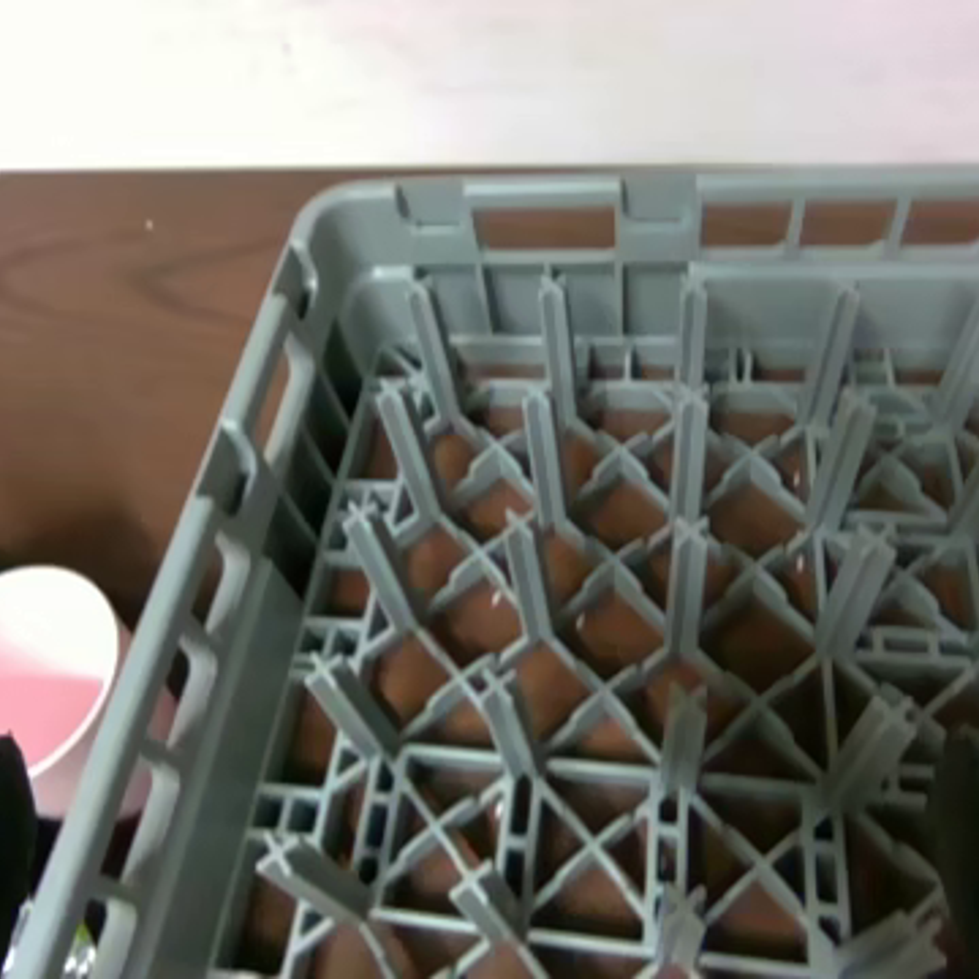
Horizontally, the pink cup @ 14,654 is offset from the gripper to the left.
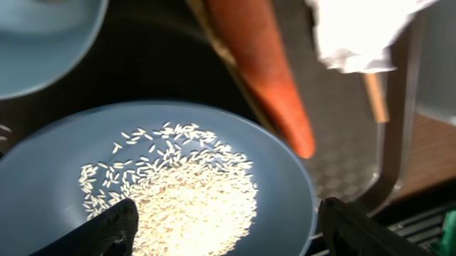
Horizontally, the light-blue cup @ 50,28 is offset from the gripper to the left.
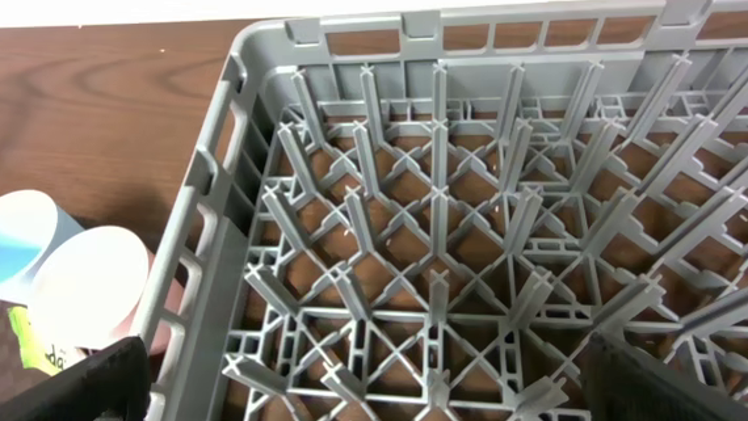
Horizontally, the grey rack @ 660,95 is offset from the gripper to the right.
